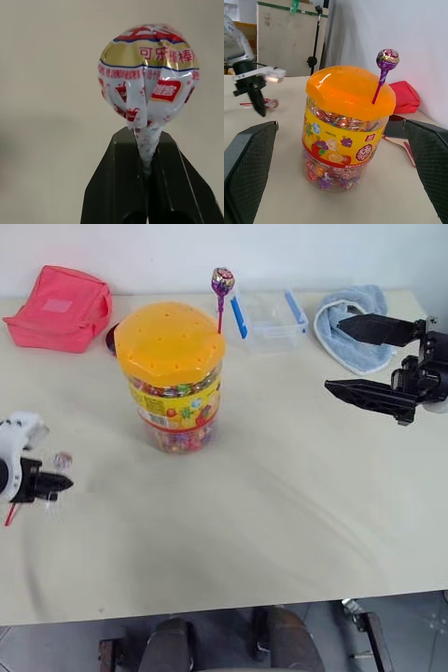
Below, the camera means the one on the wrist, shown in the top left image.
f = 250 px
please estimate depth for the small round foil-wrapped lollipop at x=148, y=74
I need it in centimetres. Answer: Approximately 6.6 cm.
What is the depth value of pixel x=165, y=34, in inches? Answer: Looks like 2.8 in.
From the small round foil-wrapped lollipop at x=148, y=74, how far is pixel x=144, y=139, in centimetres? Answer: Around 1.9 cm.
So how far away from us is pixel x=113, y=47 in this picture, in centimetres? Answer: It's about 7.2 cm away.
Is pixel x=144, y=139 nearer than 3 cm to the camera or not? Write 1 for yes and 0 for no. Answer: 0
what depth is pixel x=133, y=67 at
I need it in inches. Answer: 2.6 in or so.
